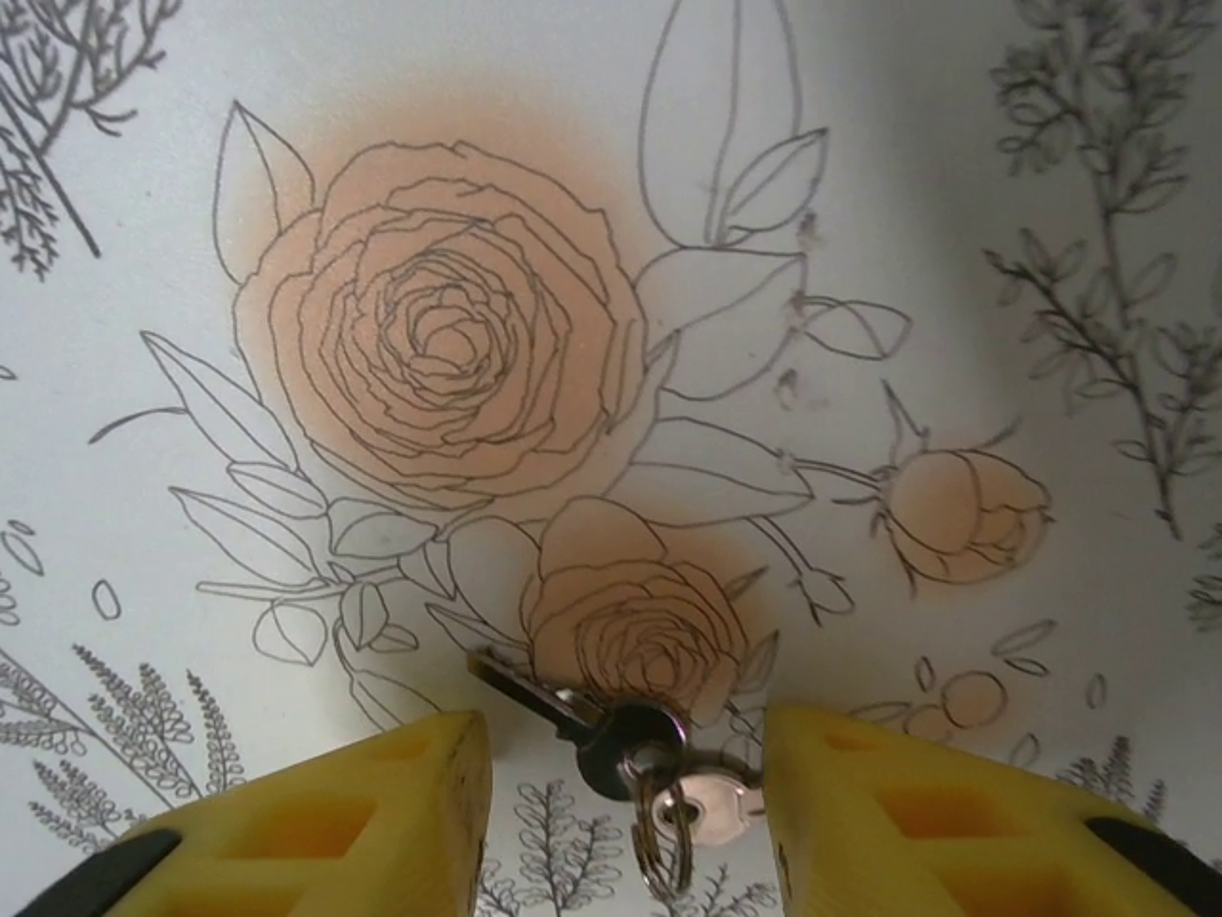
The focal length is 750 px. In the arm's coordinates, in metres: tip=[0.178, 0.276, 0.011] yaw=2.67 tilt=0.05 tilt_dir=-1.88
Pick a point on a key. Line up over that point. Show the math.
Key: pixel (604, 734)
Where the gripper would land: (626, 742)
Error right in the image ≈ -0.002 m
Error up in the image ≈ 0.001 m
Image right, in the arm's axes = (cos(yaw), sin(yaw)) = (cos(2.67), sin(2.67)) = (-0.891, 0.454)
Image up, in the arm's axes = (-sin(yaw), cos(yaw)) = (-0.454, -0.891)
Move = error right × image right + error up × image up = -0.002 × (-0.891, 0.454) + 0.001 × (-0.454, -0.891) = (0.001, -0.002) m
Target = tip + move = (0.178, 0.276) + (0.001, -0.002) = (0.179, 0.274) m
Length of the move = √(0.001² + (-0.002)²) = 0.002 m
Lined up before the move (within 0.02 m)? 0.002 < 0.02, so yes
